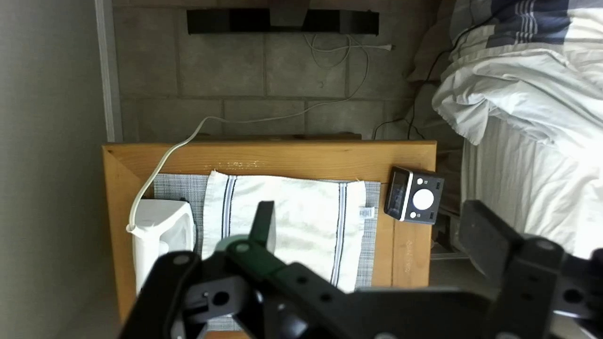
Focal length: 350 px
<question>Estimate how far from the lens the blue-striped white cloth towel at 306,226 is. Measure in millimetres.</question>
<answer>695 millimetres.</answer>
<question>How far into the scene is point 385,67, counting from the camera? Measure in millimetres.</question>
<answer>1362 millimetres.</answer>
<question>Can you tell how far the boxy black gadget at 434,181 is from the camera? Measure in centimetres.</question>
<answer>64.3 centimetres.</answer>
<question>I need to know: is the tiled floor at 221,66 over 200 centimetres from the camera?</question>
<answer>No.</answer>
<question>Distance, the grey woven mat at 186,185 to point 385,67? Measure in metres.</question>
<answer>0.987 metres.</answer>
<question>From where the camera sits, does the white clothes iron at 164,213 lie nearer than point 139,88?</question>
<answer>Yes.</answer>
